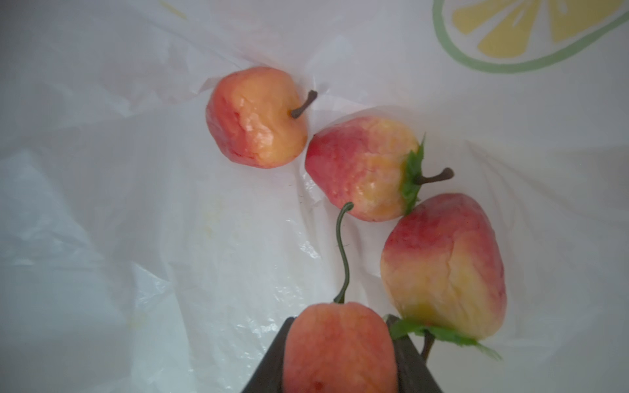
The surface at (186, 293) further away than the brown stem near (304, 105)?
yes
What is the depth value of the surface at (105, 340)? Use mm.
194 millimetres
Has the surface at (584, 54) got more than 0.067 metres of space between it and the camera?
yes
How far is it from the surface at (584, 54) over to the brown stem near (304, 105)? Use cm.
18.1 centimetres
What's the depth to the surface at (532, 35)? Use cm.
14.6 centimetres
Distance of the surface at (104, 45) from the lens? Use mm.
220 millimetres
